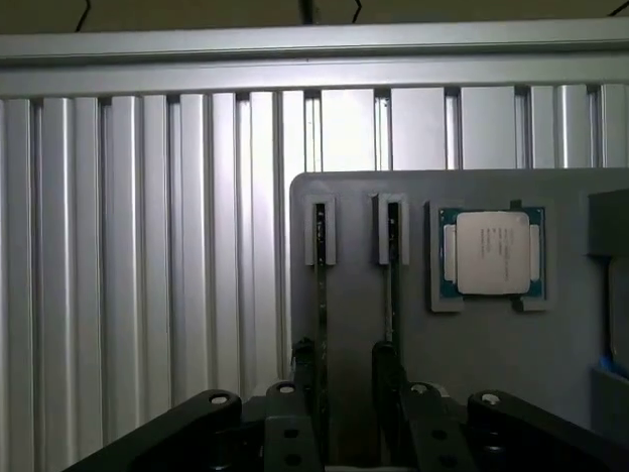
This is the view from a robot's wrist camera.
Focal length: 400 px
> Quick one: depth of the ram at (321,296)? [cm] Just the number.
19.8
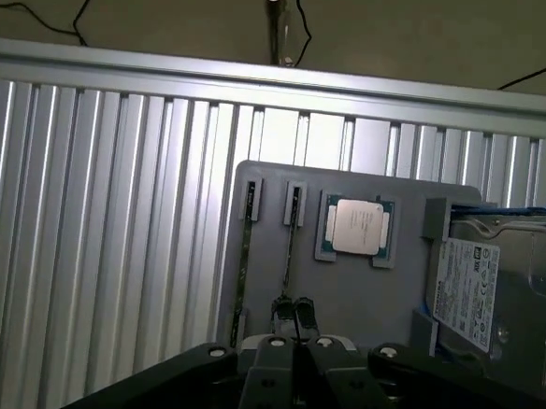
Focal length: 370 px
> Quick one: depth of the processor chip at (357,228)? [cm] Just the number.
29.5
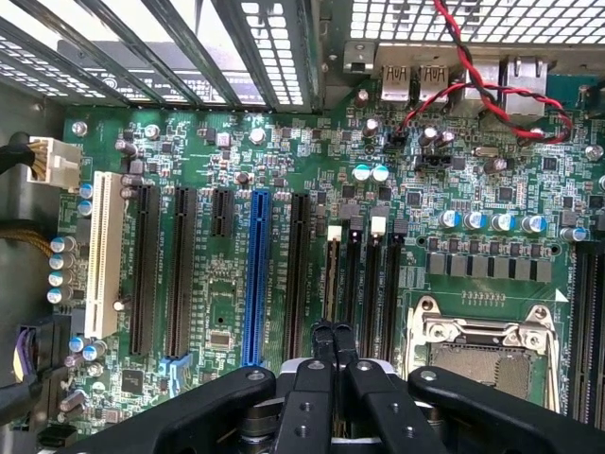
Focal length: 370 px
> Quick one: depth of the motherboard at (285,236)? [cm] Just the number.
19.6
